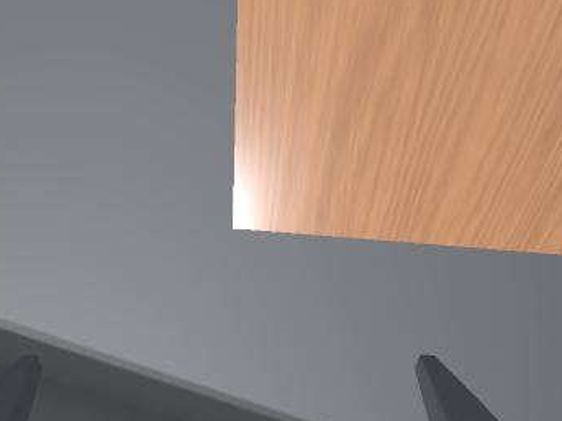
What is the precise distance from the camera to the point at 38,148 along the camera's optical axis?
355mm

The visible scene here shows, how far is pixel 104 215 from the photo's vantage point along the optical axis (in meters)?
0.395

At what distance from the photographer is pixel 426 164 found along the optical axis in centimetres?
35.6

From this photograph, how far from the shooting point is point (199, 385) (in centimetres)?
55.1

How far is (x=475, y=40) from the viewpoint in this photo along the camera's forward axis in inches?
11.80

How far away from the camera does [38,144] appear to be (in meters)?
0.354

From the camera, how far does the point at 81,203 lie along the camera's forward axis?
0.388 metres

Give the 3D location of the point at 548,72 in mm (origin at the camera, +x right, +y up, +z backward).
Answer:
(158, 82, -312)

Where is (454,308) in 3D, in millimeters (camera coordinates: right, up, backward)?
(149, -85, -453)

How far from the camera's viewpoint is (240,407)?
576mm

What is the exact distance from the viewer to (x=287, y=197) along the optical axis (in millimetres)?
378

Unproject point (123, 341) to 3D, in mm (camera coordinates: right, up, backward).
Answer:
(-161, -134, -504)

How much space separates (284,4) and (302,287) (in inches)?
9.51
